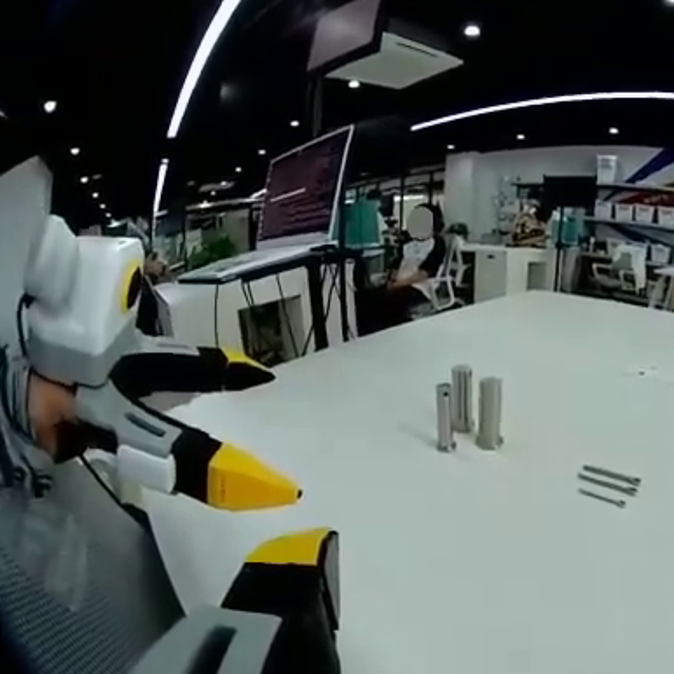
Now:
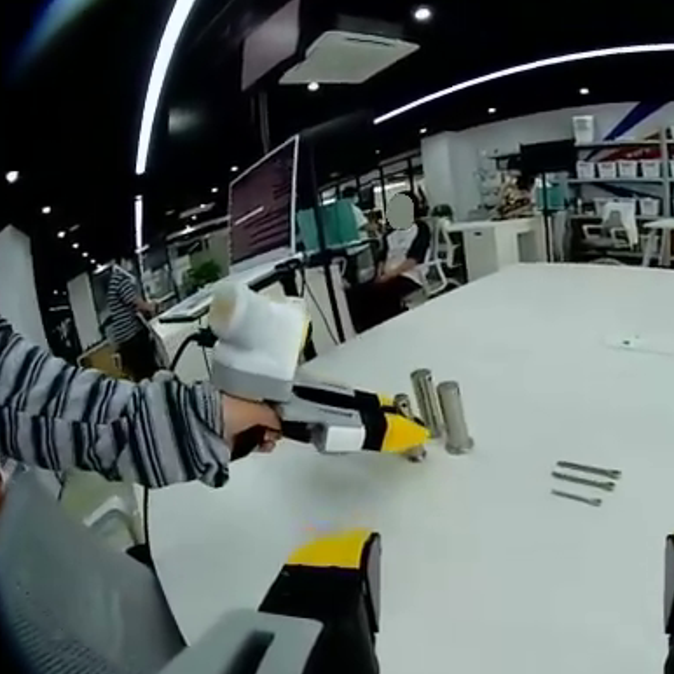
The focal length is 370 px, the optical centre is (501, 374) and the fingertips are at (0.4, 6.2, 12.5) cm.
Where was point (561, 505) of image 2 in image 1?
[587, 504]
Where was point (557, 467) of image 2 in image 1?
[583, 470]
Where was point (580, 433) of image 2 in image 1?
[603, 443]
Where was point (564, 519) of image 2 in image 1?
[590, 518]
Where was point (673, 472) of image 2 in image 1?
out of view
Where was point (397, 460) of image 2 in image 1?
[426, 449]
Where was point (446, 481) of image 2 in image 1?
[476, 472]
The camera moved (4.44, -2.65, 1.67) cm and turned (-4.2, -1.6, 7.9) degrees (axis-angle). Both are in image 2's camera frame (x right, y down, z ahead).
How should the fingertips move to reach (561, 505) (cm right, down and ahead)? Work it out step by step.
In image 1: (587, 504)
Lens distortion: too large to triangulate
Estimated depth ≈ 25.7 cm
Right of the camera ≈ 4.3 cm
Down from the camera ≈ 9.6 cm
From the fingertips = (right, down, depth) − fingertips = (4.3, 9.6, 25.7) − (0.4, 6.2, 12.5) = (3.9, 3.4, 13.2) cm
If I closed now, would that point be between the fingertips? no
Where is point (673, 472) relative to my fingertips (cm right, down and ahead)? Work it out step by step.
In image 1: out of view, so can't triangulate
Estimated depth ≈ 27.0 cm
Right of the camera ≈ 13.9 cm
Down from the camera ≈ 7.9 cm
From the fingertips = (right, down, depth) − fingertips = (13.9, 7.9, 27.0) − (0.4, 6.2, 12.5) = (13.5, 1.7, 14.5) cm
If I closed now, would that point be between the fingertips? no
